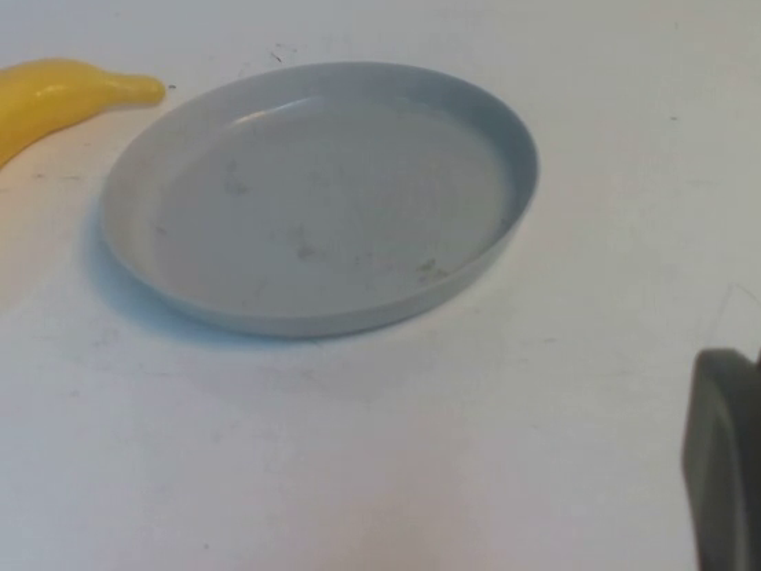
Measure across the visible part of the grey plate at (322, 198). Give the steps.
Actual span: about 18.0 cm
Edge pixels: (102, 222), (536, 178)
Apparent span = sqrt((536 - 102)^2 + (222 - 178)^2) = 436 px
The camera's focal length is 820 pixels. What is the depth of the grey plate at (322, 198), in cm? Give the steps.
Distance = focal length * actual span / apparent span = 820 * 18.0 / 436 = 33.9 cm
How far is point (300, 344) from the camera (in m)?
0.30
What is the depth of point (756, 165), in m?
0.38
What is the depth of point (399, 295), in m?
0.32
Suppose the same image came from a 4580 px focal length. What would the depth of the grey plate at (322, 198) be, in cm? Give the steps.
Distance = focal length * actual span / apparent span = 4580 * 18.0 / 436 = 189.1 cm
